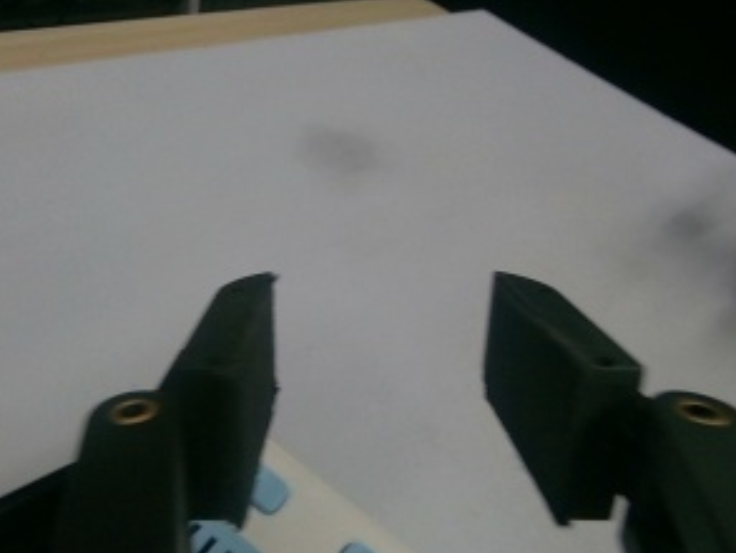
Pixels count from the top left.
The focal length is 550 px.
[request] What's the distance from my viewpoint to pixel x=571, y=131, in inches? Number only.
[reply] 19.5
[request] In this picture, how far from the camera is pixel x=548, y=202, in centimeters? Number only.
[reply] 40.4
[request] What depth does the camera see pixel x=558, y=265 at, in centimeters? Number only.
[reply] 35.5
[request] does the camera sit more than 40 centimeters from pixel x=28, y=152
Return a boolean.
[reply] false
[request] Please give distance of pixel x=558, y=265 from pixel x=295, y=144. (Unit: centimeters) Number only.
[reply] 19.0
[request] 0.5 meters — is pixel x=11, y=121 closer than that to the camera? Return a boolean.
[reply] true
